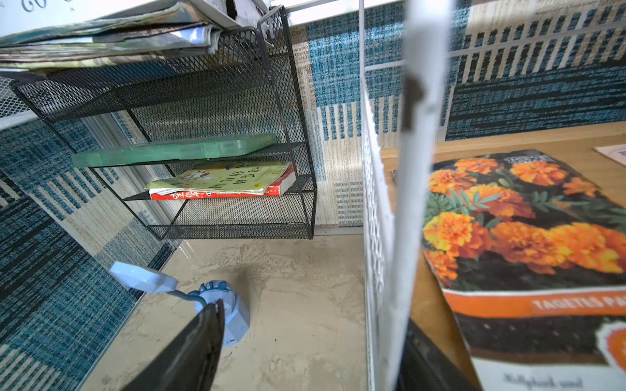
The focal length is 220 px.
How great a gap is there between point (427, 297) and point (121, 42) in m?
0.238

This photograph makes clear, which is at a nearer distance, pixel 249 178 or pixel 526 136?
pixel 526 136

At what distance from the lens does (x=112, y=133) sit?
457 mm

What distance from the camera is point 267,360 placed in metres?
0.319

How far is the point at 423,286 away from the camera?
108 mm

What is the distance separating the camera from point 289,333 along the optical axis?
34.2 centimetres

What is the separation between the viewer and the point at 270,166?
380 millimetres

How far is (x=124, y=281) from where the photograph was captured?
0.162m

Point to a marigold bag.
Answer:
(524,237)

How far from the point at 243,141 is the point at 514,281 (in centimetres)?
25.2

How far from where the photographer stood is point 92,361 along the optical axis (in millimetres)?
414

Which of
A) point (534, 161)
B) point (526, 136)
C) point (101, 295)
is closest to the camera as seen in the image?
point (534, 161)

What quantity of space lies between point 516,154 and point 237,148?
0.840ft

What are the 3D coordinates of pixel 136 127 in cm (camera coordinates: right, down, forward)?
(-34.8, -12.3, 45.7)

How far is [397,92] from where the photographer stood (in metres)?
0.350

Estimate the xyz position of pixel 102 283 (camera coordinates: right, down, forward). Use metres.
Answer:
(-0.402, 0.176, 0.439)

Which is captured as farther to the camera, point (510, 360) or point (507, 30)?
point (507, 30)

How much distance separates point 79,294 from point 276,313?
36.7 centimetres
